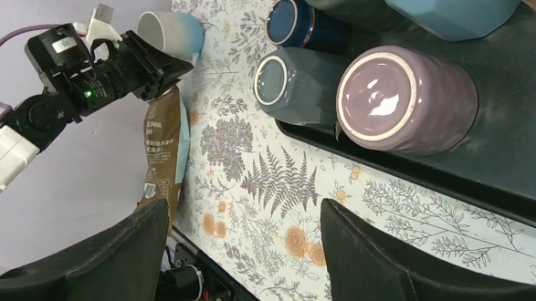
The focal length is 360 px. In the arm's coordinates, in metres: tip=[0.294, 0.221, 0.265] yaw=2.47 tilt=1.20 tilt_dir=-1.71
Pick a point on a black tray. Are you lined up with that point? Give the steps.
Black tray: pixel (490, 171)
Going straight down, the gripper lands at: (473, 192)
Offset right in the picture ≈ 0.008 m
Offset up in the picture ≈ 0.018 m
Picture right, in the arm's axes = (cos(yaw), sin(yaw)) = (cos(2.47), sin(2.47)) = (-0.783, 0.622)
Picture up, in the arm's axes = (-sin(yaw), cos(yaw)) = (-0.622, -0.783)
Move = offset right · picture right + offset up · picture up = 0.008 · (-0.783, 0.622) + 0.018 · (-0.622, -0.783) = (-0.017, -0.009) m
Target = tip + move = (0.294, 0.221) + (-0.017, -0.009) = (0.277, 0.212) m
Length of the move = √((-0.017)² + (-0.009)²) = 0.019 m
Lined up (within 0.02 m)? 0.019 < 0.02, so yes
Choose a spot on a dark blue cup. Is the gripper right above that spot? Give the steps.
Dark blue cup: pixel (296, 25)
Going straight down, the gripper lands at: (473, 192)
Offset right in the picture ≈ -0.133 m
Offset up in the picture ≈ 0.167 m
Picture right, in the arm's axes = (cos(yaw), sin(yaw)) = (cos(2.47), sin(2.47)) = (-0.783, 0.622)
Picture up, in the arm's axes = (-sin(yaw), cos(yaw)) = (-0.622, -0.783)
Move = offset right · picture right + offset up · picture up = -0.133 · (-0.783, 0.622) + 0.167 · (-0.622, -0.783) = (0.000, -0.213) m
Target = tip + move = (0.294, 0.221) + (0.000, -0.213) = (0.294, 0.008) m
Length of the move = √(0.000² + (-0.213)²) = 0.213 m
Lined up (within 0.02 m)? 0.213 ≥ 0.02, so no
